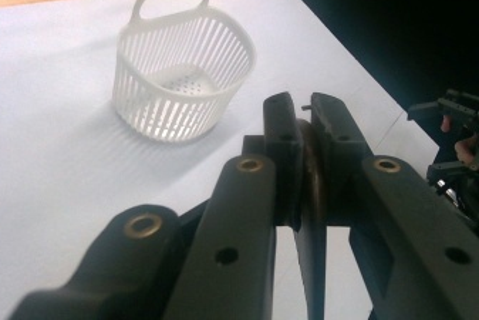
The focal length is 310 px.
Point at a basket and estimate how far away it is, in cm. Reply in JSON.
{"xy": [185, 50], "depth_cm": 35.7}
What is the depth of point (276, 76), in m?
0.475
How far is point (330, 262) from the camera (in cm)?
36.0
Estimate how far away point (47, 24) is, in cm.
32.3
